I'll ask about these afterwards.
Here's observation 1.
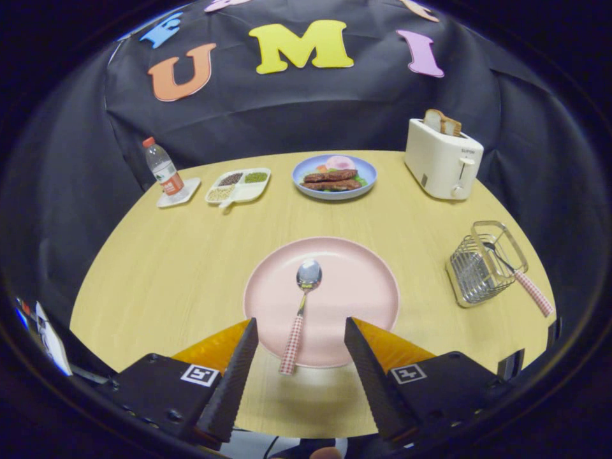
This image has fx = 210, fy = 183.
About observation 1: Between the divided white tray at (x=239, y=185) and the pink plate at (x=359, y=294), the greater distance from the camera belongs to the divided white tray.
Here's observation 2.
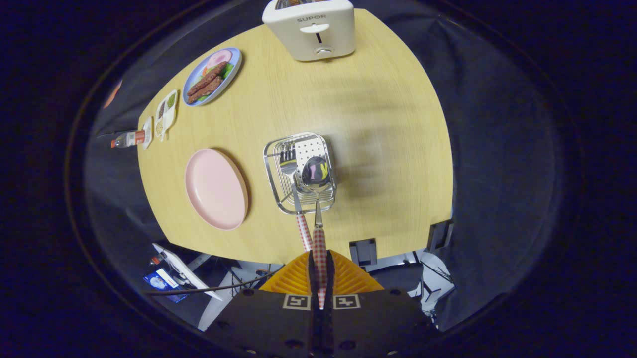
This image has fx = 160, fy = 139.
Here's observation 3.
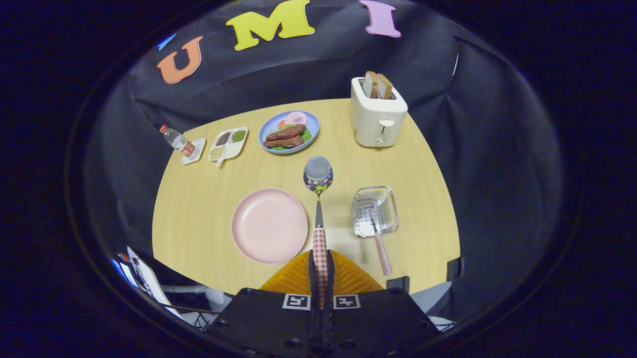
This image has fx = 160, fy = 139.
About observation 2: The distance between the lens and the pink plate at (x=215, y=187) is 12.5 in.
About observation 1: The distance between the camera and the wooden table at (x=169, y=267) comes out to 12.7 in.
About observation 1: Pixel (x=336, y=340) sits 8.3 in from the camera.
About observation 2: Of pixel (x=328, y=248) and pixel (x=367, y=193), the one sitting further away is pixel (x=328, y=248).
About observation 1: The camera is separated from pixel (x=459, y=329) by 7.6 in.
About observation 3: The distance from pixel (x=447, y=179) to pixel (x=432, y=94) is 22.5 in.
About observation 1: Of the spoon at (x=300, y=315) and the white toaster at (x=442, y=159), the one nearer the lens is the spoon.
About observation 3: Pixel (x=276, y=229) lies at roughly 14.3 in from the camera.
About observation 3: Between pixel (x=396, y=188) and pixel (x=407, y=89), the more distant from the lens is pixel (x=407, y=89).
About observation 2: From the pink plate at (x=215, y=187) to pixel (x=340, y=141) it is 11.9 in.
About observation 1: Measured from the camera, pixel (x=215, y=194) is 18.4 in away.
